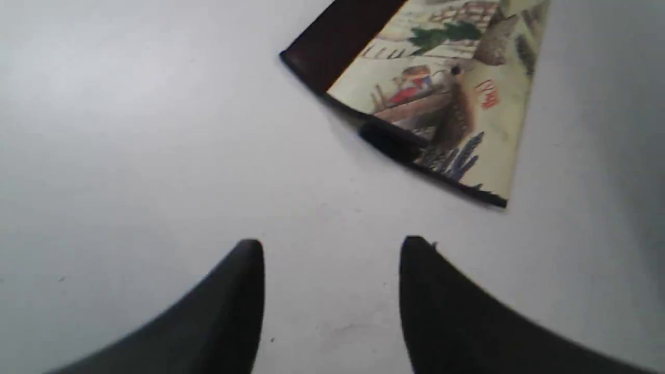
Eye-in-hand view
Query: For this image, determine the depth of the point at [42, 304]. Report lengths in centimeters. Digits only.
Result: 20.0
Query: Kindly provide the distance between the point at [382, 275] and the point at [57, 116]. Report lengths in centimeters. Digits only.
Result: 17.1
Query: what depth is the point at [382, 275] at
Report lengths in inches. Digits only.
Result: 9.6
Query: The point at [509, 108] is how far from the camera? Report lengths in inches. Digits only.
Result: 10.5
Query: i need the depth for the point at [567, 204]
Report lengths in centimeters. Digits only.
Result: 28.1
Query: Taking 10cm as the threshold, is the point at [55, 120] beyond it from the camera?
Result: Yep
